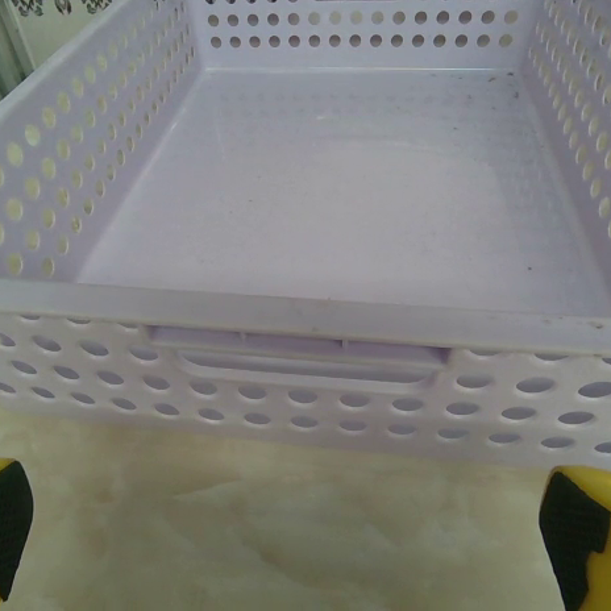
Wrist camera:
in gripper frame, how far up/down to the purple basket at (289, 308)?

up 20 mm

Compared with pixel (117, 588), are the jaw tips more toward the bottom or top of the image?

top

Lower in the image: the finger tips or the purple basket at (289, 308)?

the finger tips

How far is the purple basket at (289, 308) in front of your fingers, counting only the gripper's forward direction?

~32 mm

